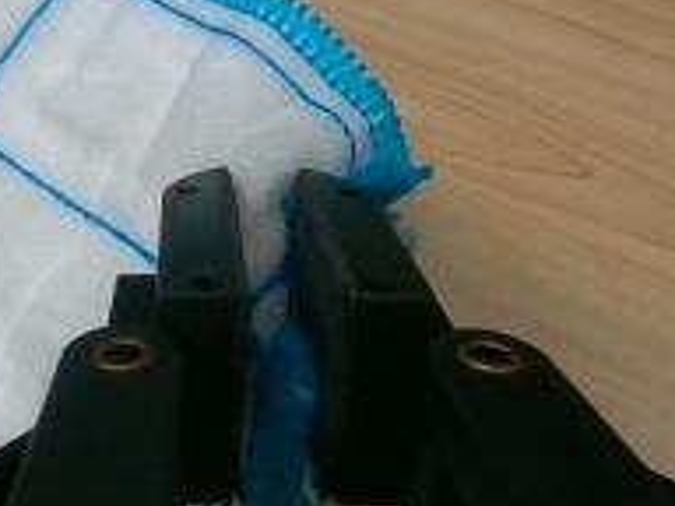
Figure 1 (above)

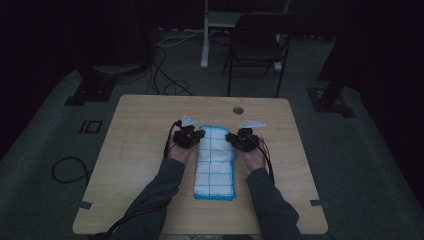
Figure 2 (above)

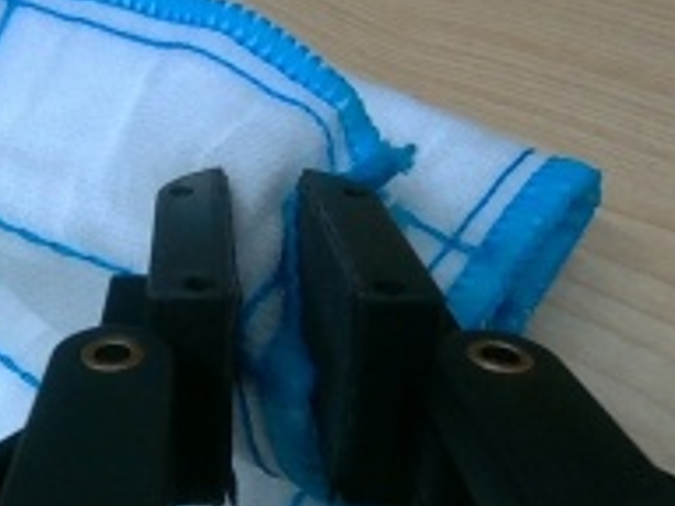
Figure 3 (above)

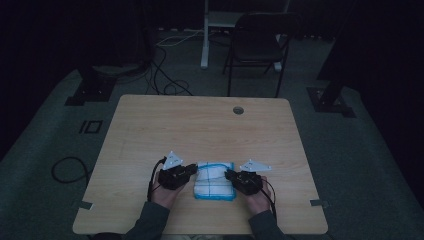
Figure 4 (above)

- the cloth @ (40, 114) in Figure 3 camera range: 0.11 meters
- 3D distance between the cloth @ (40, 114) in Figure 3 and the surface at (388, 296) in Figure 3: 0.06 meters
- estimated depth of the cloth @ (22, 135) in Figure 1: 0.11 meters
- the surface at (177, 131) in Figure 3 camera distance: 0.10 meters
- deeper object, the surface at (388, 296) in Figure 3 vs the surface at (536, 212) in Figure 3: the surface at (536, 212) in Figure 3
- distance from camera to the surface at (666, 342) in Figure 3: 0.15 meters
